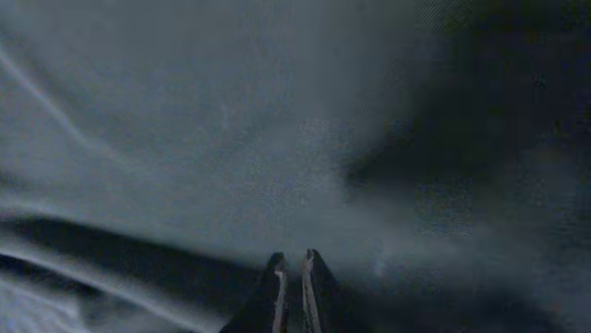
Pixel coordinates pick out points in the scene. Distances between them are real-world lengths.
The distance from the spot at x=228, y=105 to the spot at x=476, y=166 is 0.102 m.
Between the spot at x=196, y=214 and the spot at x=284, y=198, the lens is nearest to the spot at x=284, y=198.
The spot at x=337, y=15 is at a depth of 0.110 m.
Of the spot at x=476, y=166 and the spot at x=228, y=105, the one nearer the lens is the spot at x=476, y=166.
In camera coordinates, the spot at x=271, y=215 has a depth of 0.137 m.
